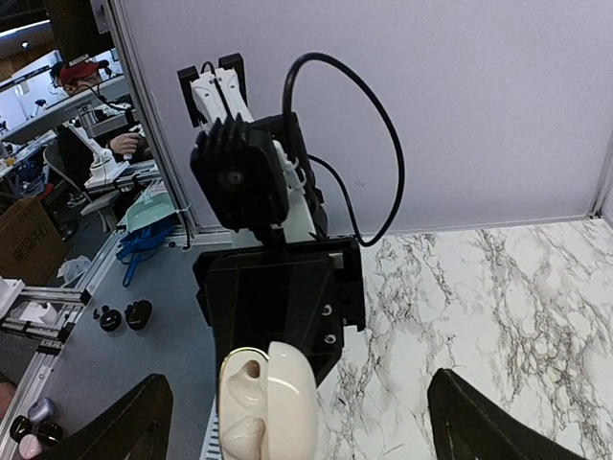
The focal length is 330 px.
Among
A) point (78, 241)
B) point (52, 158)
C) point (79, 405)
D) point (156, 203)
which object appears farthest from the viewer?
point (78, 241)

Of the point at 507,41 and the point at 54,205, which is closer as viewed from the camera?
the point at 507,41

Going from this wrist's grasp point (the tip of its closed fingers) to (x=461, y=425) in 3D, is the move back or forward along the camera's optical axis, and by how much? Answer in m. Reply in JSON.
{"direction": "back", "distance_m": 0.021}

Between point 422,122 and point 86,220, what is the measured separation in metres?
3.041

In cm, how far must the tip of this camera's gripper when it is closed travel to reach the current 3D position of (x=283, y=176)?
9.8

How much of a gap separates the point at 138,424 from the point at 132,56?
0.649 m

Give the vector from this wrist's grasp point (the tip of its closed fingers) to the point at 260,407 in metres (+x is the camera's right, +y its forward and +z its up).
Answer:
(-0.015, 0.017, -0.015)

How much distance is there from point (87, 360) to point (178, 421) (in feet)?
0.799

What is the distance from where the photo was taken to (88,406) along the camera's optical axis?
1.382ft

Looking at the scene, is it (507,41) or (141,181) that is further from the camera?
(141,181)

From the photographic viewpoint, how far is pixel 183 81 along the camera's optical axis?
0.390 m

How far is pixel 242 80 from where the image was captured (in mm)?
416

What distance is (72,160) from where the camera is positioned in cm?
125.7

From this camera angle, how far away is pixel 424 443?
0.328 metres

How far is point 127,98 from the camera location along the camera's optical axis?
67.2 cm

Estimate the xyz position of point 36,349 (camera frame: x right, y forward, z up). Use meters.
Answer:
(-0.569, 0.528, -0.264)

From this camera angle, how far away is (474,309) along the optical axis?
1.541 feet

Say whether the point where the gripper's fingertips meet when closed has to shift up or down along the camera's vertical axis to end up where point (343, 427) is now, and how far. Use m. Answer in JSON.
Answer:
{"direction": "down", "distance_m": 0.203}

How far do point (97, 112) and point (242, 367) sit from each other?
0.801m

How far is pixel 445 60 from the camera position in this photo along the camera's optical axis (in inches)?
19.16

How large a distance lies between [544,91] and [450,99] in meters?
0.210

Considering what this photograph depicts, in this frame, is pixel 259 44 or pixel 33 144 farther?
pixel 33 144

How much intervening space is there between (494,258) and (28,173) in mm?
3311

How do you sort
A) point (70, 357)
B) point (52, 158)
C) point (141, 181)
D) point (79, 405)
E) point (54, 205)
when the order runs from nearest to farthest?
point (79, 405)
point (70, 357)
point (141, 181)
point (52, 158)
point (54, 205)

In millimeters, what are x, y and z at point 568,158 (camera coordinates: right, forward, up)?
(600, 553, 154)

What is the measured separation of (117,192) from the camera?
1.145m

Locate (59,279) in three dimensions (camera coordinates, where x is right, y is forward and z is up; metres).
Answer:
(-1.817, 2.045, -0.391)
